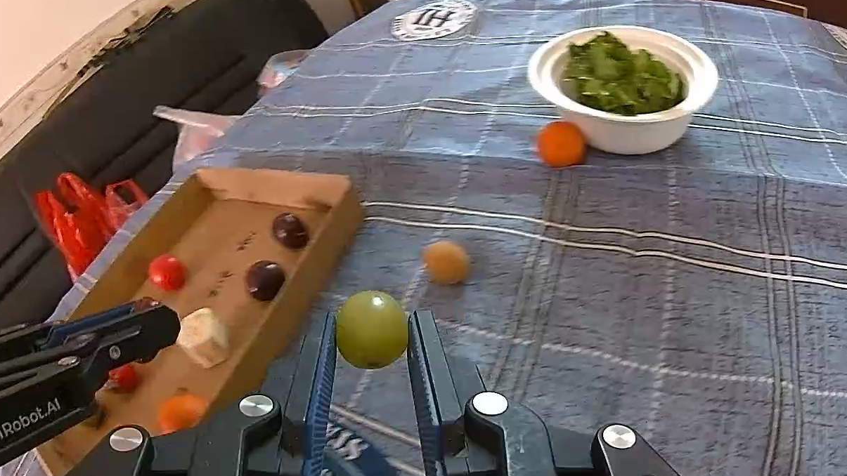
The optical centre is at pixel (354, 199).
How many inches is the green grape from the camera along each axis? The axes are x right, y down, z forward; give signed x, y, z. [0.0, 1.2, 4.6]
